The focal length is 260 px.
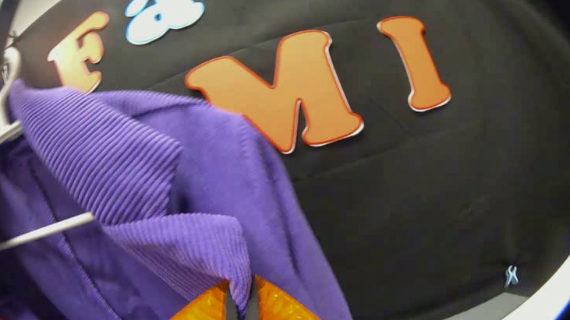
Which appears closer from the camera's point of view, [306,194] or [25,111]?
[25,111]

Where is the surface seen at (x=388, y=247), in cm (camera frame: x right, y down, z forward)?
(33.9, 30.1, 70.0)

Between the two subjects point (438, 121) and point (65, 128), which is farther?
point (438, 121)

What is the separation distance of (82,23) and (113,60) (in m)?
0.26

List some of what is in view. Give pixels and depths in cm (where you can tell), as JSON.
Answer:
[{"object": "hanger", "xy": [4, 112]}, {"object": "purple garment", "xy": [140, 182], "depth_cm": 10.8}]

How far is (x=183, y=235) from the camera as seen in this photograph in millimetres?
107

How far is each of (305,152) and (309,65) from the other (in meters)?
0.25

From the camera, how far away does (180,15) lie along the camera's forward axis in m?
0.54

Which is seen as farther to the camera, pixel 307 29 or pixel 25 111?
pixel 307 29

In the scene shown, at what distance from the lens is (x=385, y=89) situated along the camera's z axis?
61.3cm

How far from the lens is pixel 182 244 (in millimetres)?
105

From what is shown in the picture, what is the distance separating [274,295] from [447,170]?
29.65 inches

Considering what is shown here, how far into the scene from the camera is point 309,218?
2.160ft

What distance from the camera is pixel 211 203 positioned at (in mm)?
153

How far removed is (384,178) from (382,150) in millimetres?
86

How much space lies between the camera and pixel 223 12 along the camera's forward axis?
0.55 m

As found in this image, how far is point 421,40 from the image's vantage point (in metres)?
0.59

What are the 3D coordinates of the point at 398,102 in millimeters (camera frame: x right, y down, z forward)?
(317, -178, 622)
